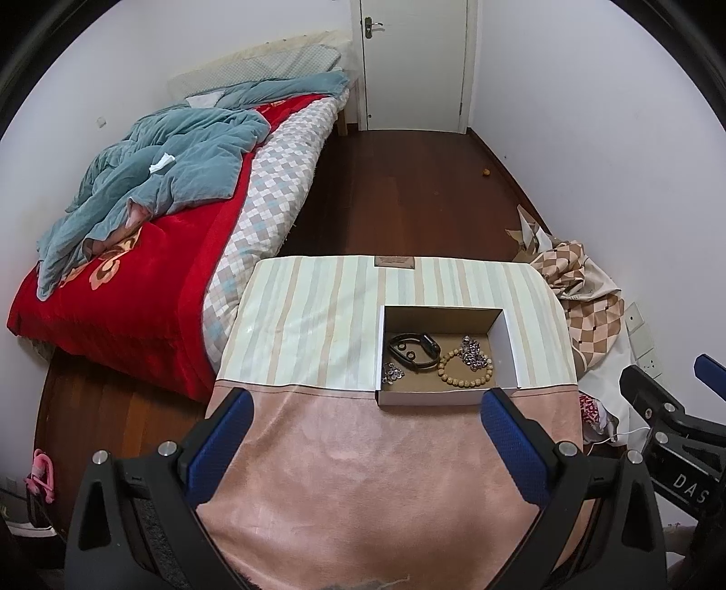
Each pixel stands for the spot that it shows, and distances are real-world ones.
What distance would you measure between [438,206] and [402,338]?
43.92 inches

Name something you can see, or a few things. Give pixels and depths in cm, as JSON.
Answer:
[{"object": "counter", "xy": [344, 454], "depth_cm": 32.1}]

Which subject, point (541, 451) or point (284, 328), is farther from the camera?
point (284, 328)

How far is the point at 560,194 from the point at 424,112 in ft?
4.711

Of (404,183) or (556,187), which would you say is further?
(404,183)

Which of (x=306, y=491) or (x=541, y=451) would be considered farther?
(x=306, y=491)

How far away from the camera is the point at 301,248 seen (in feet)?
3.823

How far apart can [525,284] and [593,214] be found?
2.346 ft

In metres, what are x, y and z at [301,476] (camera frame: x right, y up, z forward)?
(-0.083, -0.215, 0.303)

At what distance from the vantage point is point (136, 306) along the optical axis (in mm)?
411

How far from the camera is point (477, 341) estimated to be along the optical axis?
1.319 feet

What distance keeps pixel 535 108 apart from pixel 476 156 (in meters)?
0.753

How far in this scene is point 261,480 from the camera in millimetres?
297

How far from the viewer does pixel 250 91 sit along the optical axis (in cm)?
131.7

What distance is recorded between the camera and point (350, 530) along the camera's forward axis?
0.261 meters

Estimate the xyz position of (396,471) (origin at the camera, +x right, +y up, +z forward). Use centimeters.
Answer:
(3.9, -20.4, 30.6)

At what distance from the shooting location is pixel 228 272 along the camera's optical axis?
469 millimetres

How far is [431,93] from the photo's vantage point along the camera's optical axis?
1.659 meters
